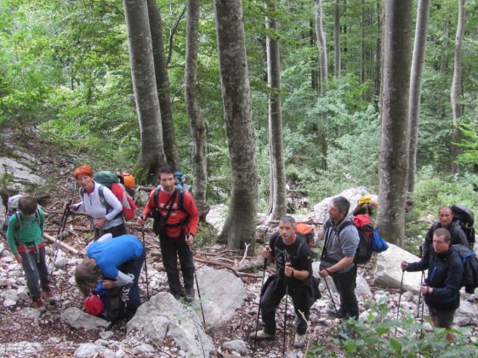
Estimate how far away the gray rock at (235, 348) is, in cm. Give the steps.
Opposite edges: (222, 344), (248, 352)
True size ≈ 36.2 cm
Apparent size = √((248 - 222)² + (352 - 344)²) = 27 px
Focal length ≈ 410 px
Depth = focal length × true size / apparent size = 410 × 36.2 / 27 = 549.7 cm
